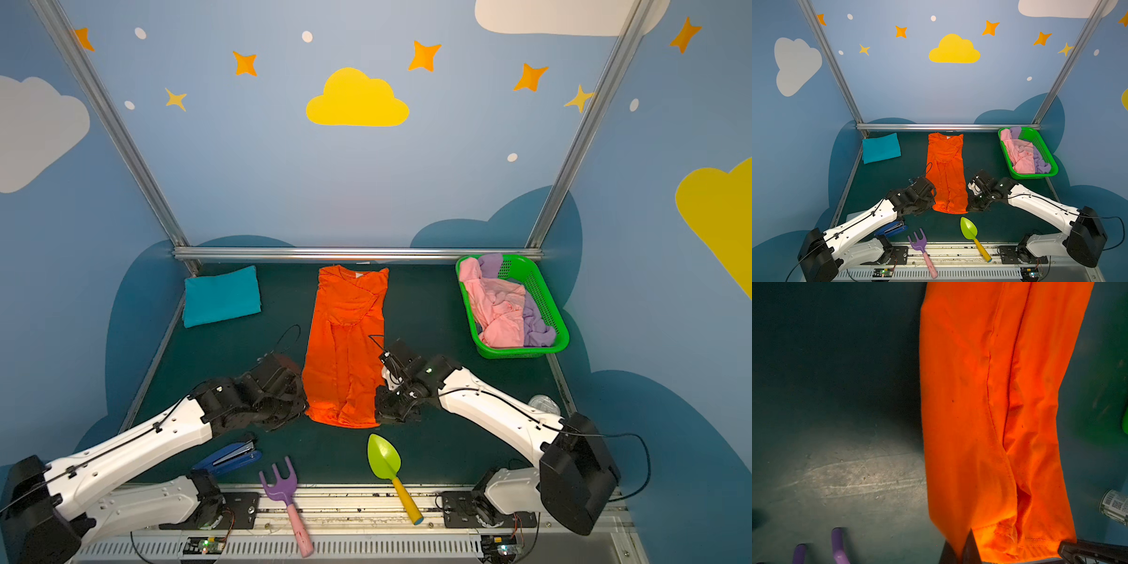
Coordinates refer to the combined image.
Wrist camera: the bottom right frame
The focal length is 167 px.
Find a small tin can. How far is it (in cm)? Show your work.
Location: (1120, 508)
Edge pixels: (1115, 521), (1125, 495)
Size in pixels = √((1125 - 1115)² + (521 - 495)²) = 28 px
Real size ≈ 6.6 cm
Depth = focal length × real size / size in pixels = 167 × 6.6 / 28 = 39.4 cm
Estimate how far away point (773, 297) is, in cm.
11.9
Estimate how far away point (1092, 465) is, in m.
0.390
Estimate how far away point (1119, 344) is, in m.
0.334
